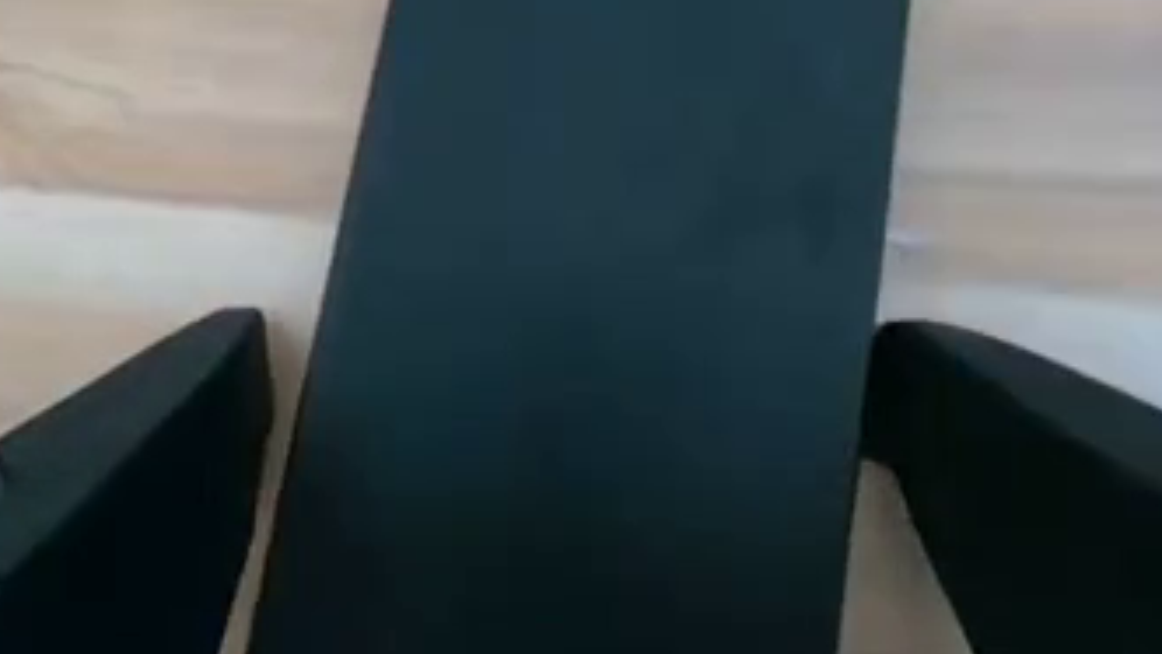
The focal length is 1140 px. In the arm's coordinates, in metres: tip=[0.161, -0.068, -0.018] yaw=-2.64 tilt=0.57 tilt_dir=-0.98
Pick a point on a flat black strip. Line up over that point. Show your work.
Flat black strip: at (579, 239)
Going straight down, the gripper lands at: (610, 358)
Offset right in the picture ≈ -0.003 m
Offset up in the picture ≈ 0.011 m
Picture right, in the arm's axes = (cos(yaw), sin(yaw)) = (cos(-2.64), sin(-2.64)) = (-0.877, -0.481)
Picture up, in the arm's axes = (-sin(yaw), cos(yaw)) = (0.481, -0.877)
Move = offset right · picture right + offset up · picture up = -0.003 · (-0.877, -0.481) + 0.011 · (0.481, -0.877) = (0.008, -0.008) m
Target = tip + move = (0.161, -0.068) + (0.008, -0.008) = (0.169, -0.076) m
Length of the move = √(0.008² + (-0.008)²) = 0.011 m
Lined up already (within 0.02 m)? 0.011 < 0.02, so yes
